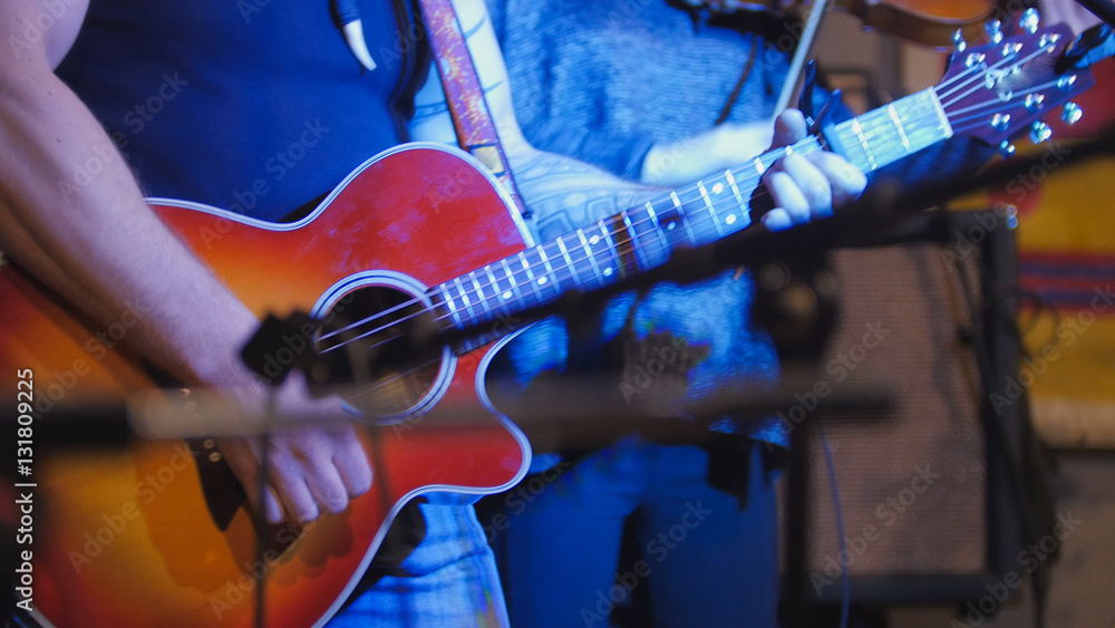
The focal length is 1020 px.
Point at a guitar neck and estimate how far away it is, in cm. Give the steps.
Location: (675, 219)
Endpoints: (438, 317), (942, 112)
Size in pixels = √((942 − 438)² + (317 − 112)²) = 544 px
Physical size ≈ 43.3 cm
Depth = focal length × physical size ÷ size in pixels = 1020 × 43.3 ÷ 544 = 81.2 cm
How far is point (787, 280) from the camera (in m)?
0.865
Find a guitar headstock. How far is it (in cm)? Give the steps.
Location: (1011, 86)
Endpoints: (944, 109), (1086, 69)
Size in pixels = √((1086 − 944)² + (109 − 69)²) = 148 px
Physical size ≈ 11.4 cm
Depth = focal length × physical size ÷ size in pixels = 1020 × 11.4 ÷ 148 = 78.6 cm
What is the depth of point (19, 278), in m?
0.829
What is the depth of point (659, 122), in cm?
88.0
